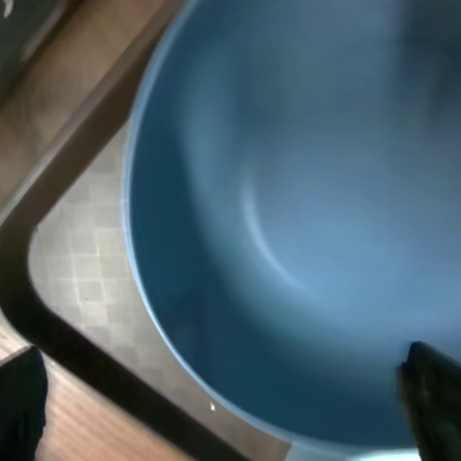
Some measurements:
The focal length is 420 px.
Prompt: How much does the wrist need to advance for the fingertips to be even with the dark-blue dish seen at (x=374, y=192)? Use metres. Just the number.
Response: 0.099

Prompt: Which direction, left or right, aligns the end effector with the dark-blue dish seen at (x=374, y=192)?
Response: right

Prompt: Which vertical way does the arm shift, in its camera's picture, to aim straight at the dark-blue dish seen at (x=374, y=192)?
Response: up

